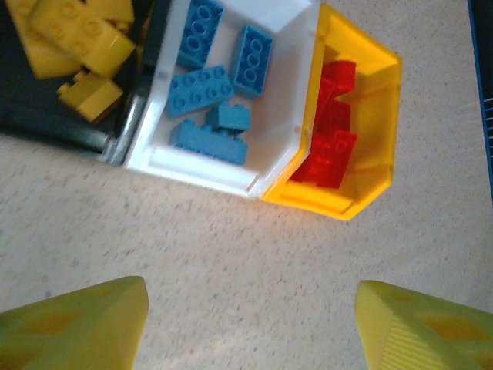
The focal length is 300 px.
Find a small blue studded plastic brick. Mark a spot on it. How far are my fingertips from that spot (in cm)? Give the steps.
Where the fingertips would meet: pixel (250, 294), depth ~ 9.3 cm
Small blue studded plastic brick: pixel (187, 136), depth ~ 24.3 cm
Forward = object depth - fingertip depth = 24.3 - 9.3 = 15.0 cm
Right of the fingertips ~ -4.9 cm
Down from the fingertips ~ -7.3 cm
Distance = sqrt(forward**2 + right**2 + down**2) = sqrt(15.0**2 + (-4.9)**2 + (-7.3)**2) = 17.4 cm
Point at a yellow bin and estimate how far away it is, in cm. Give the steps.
Pixel: (341, 42)
Opposite edges: (319, 213), (373, 39)
Apparent size = sqrt((373 - 319)**2 + (213 - 39)**2) = 182 px
Real size ~ 18.2 cm
Depth = focal length * real size / apparent size = 300 * 18.2 / 182 = 30.0 cm
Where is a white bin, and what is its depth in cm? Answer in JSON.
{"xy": [273, 138], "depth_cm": 26.5}
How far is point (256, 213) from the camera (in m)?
0.312
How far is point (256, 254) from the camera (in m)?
0.309
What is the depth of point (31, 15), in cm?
19.7
